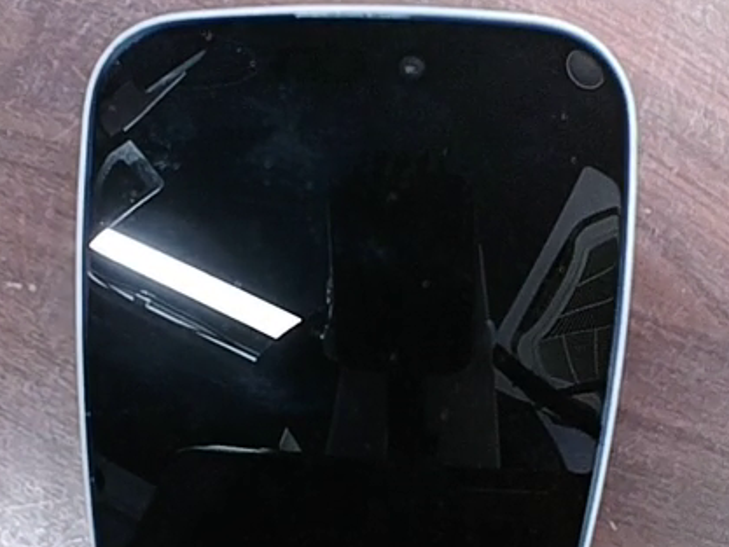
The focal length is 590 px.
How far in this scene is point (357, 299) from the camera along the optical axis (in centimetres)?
7.5

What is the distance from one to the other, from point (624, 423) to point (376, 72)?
0.285 ft

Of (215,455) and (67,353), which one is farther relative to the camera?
(67,353)

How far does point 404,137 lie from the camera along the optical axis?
0.074 meters

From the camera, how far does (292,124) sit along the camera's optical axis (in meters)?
0.074

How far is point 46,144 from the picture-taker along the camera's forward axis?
0.387 ft

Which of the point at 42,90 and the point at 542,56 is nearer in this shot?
the point at 542,56

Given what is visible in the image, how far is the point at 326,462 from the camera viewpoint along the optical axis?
0.246 ft

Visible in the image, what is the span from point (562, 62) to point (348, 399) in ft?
0.174

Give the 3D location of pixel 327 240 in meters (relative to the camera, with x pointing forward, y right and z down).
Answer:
(0.075, -0.005, -0.004)

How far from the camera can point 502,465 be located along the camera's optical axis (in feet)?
0.248

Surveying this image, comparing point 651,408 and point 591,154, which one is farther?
point 651,408

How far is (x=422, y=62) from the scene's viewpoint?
0.073 m

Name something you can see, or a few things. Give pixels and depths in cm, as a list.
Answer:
- black-screened phone (343, 353): 7.5 cm

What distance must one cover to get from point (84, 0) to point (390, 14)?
9.8 centimetres

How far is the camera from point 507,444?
7.6 cm

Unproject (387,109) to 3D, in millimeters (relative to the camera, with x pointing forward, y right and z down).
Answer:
(74, 3, -21)
